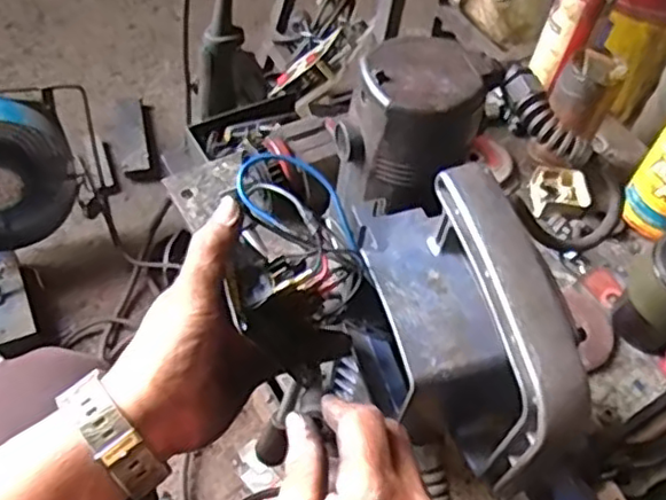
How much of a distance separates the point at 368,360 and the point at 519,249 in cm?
15.5

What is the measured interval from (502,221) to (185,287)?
174 mm

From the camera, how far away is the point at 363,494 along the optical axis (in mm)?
321

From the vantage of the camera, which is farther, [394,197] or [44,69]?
[44,69]

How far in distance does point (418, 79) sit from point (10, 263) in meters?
0.73

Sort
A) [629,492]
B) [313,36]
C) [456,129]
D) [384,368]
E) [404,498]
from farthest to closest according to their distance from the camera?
[313,36]
[629,492]
[384,368]
[456,129]
[404,498]

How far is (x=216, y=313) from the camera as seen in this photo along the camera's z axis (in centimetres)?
37.6

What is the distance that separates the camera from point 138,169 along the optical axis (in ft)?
3.70

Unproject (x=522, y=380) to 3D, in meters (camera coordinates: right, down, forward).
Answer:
(0.096, 0.066, 0.360)

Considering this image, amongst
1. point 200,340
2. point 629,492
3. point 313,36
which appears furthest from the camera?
point 313,36

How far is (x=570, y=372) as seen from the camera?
0.35m

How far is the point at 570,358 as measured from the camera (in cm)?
34.9

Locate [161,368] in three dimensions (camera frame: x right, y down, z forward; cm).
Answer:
(-9.1, 6.3, 36.8)

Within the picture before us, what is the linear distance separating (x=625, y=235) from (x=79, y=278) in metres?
0.72

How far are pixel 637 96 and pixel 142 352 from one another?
1.02 meters

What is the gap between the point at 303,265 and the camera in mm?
400

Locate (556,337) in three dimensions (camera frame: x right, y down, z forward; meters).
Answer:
(0.112, 0.044, 0.352)

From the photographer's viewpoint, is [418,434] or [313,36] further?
[313,36]

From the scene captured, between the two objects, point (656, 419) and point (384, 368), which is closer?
point (384, 368)

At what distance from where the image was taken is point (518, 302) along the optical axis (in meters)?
0.36

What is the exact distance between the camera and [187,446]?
0.39m

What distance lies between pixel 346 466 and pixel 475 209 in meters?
0.15

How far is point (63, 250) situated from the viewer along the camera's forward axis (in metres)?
1.06
